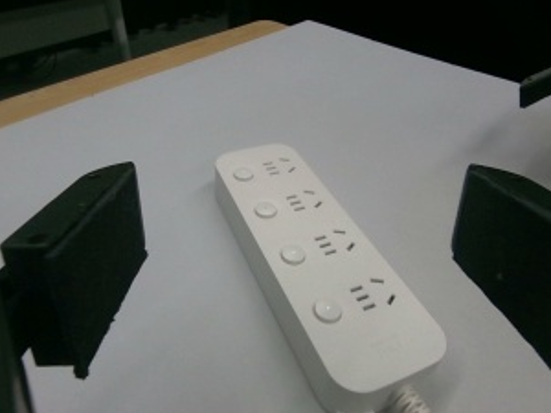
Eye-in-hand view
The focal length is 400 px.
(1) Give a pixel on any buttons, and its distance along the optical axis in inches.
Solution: (292, 254), 9.4 inches
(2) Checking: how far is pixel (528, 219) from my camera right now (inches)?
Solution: 3.2
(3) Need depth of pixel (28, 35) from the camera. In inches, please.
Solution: 58.8
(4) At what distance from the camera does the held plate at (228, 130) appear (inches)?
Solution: Not in the image.
